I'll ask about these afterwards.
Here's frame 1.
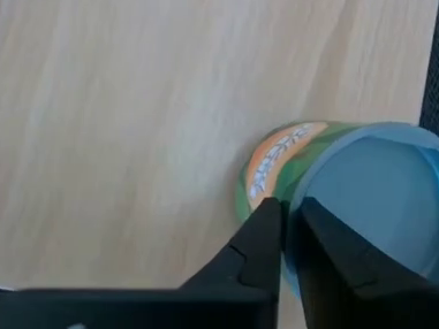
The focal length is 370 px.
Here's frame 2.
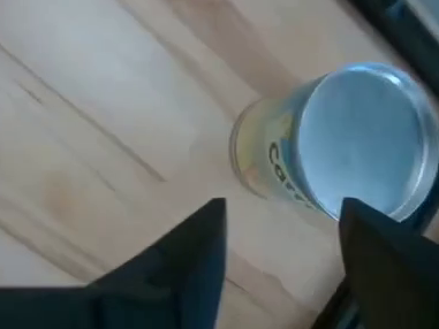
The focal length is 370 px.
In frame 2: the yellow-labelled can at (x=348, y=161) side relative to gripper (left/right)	Right.
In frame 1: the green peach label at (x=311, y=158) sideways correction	0.8 centimetres to the right.
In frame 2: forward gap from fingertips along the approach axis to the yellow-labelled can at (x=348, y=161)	4.1 centimetres.
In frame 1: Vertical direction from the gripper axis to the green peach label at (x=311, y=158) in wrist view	Up.
